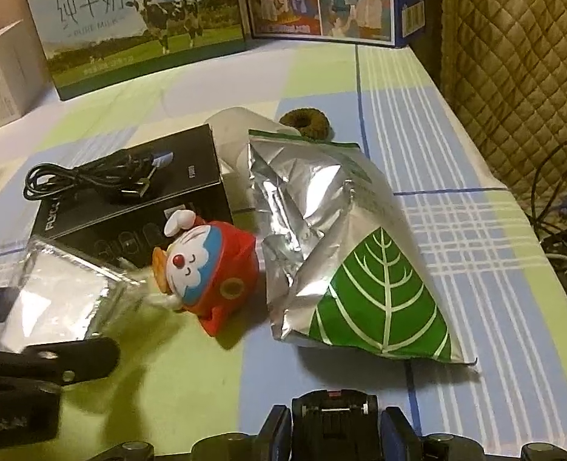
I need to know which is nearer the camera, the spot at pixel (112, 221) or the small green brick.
I can't find the small green brick in this picture.
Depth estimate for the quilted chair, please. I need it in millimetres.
Roughly 565 mm.
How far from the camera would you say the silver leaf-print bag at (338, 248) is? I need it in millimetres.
Close to 199 mm.
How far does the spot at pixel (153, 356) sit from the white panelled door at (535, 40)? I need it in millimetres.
The camera can't see the white panelled door from here.
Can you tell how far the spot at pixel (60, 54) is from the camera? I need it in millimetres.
That's 544 mm.
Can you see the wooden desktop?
No.
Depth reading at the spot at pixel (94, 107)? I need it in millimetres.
Depth: 534 mm.
